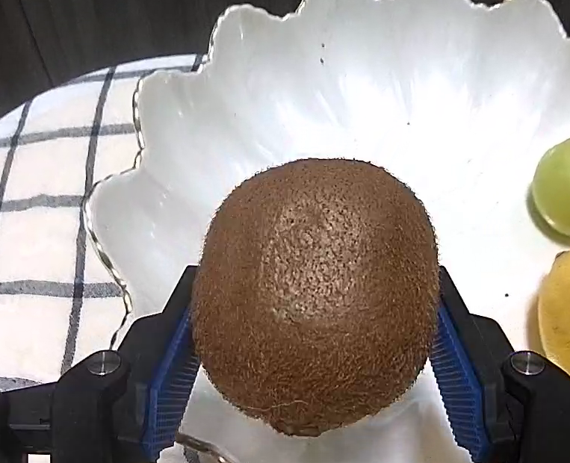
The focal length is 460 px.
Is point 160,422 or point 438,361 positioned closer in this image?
point 160,422

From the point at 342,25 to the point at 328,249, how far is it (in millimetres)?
195

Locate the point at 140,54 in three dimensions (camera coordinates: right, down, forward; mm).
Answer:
(-264, -308, 752)

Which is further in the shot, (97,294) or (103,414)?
(97,294)

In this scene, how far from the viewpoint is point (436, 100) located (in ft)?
0.828

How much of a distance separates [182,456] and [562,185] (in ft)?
0.669

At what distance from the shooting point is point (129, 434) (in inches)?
2.74

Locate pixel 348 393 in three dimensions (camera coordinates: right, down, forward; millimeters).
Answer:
(12, 33, 87)

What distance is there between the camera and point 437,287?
10.1 centimetres

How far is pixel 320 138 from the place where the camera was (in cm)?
24.5

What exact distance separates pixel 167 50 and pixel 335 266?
76.8cm

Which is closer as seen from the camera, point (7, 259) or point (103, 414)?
point (103, 414)

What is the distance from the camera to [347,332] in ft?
0.281

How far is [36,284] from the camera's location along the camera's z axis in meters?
0.213

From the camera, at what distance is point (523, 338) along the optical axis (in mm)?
180

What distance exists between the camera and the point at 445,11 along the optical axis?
0.237 m

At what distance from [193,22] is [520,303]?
69.4 centimetres

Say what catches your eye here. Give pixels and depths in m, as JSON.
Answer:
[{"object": "white scalloped bowl", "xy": [394, 68], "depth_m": 0.251}, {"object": "fuzzy brown kiwi", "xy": [315, 296], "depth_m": 0.086}, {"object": "black-and-white checked cloth", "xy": [6, 217], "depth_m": 0.235}]
